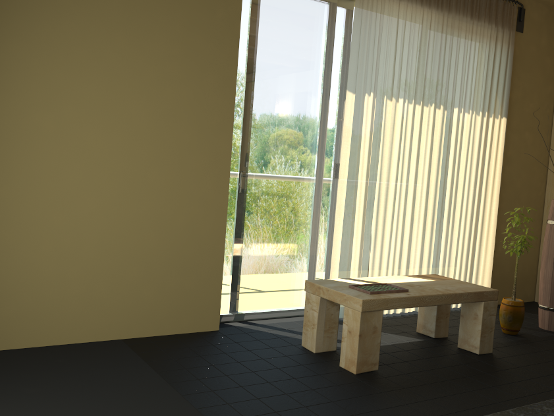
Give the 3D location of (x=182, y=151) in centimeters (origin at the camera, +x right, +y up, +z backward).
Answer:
(-56, 33, -346)

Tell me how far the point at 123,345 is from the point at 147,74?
1537 mm

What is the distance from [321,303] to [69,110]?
5.79 feet

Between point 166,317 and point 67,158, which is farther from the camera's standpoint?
point 166,317

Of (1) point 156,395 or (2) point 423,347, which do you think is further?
(2) point 423,347

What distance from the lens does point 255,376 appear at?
116 inches

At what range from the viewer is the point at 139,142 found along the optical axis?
3.32m

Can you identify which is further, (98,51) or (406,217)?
(406,217)

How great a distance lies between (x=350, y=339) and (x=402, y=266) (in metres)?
1.47

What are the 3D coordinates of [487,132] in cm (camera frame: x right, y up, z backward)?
(173, 62, -485)

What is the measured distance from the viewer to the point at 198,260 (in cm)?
359

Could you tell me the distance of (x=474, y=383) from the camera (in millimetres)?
3119

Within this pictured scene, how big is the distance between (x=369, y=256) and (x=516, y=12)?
251 centimetres

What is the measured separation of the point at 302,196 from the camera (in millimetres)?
4171

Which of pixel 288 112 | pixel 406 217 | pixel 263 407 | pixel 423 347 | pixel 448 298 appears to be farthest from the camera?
pixel 406 217

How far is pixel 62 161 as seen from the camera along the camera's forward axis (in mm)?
3096

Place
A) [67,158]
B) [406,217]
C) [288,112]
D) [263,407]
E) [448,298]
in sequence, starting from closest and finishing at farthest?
[263,407]
[67,158]
[448,298]
[288,112]
[406,217]

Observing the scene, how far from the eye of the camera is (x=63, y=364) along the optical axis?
290 cm

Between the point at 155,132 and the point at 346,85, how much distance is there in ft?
5.29

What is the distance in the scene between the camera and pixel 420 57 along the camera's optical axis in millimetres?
4373

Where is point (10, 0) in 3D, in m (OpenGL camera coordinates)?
(-1.33, 1.04, -2.88)

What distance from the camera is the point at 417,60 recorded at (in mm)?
4375

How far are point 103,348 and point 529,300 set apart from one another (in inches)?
157
